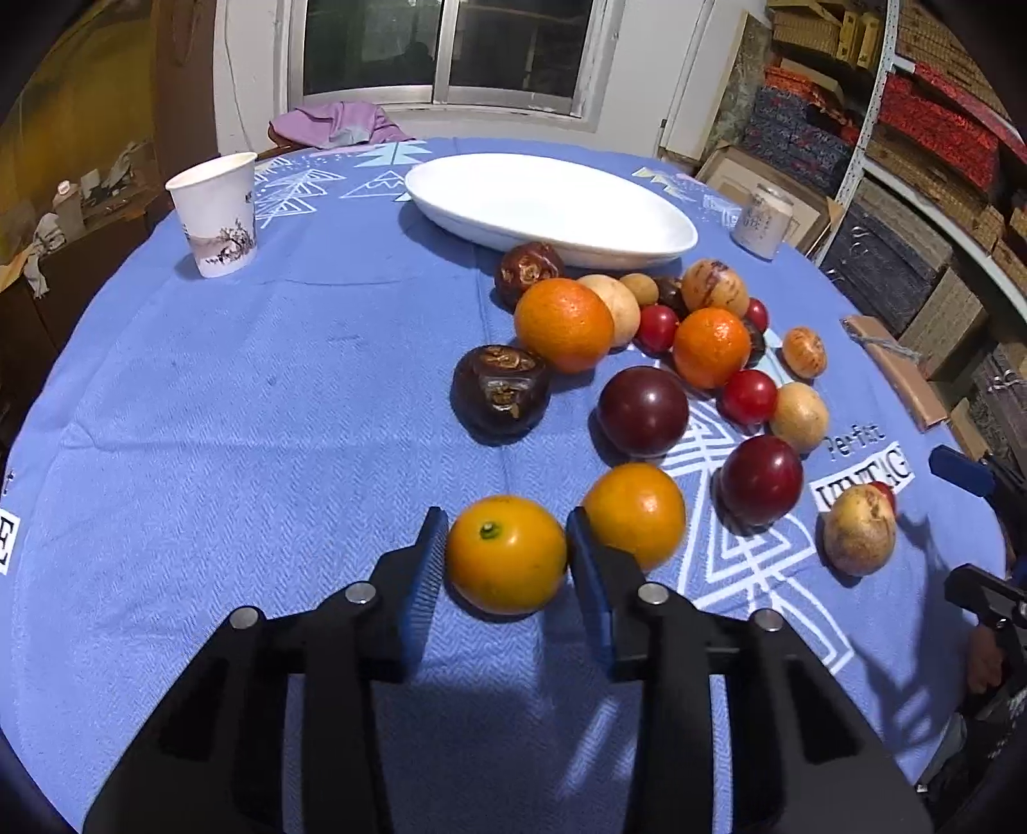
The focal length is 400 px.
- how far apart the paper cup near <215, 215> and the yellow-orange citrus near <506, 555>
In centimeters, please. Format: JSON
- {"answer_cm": 28.1}
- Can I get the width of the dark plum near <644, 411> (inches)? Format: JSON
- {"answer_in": 1.5}
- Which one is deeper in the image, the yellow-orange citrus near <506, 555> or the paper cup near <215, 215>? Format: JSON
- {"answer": "paper cup"}
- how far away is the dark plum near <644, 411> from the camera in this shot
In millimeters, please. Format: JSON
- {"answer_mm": 149}
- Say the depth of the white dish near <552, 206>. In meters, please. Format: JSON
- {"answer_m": 0.339}
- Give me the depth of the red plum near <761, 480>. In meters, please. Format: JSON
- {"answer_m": 0.134}
